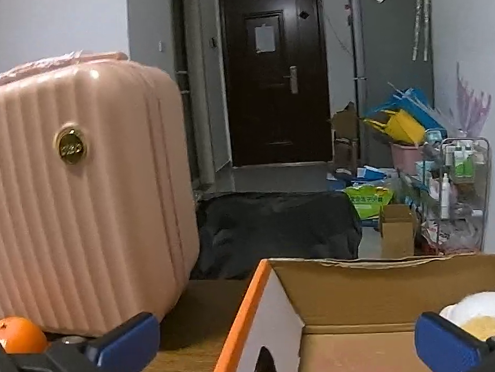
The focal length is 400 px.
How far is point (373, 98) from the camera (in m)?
2.697
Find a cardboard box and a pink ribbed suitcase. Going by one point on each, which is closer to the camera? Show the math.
Cardboard box: at (396, 218), depth: about 203.3 cm
Pink ribbed suitcase: at (49, 186), depth: about 27.0 cm
Depths: 27.0 < 203.3
Closer: pink ribbed suitcase
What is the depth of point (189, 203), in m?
0.396
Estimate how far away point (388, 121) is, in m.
2.566
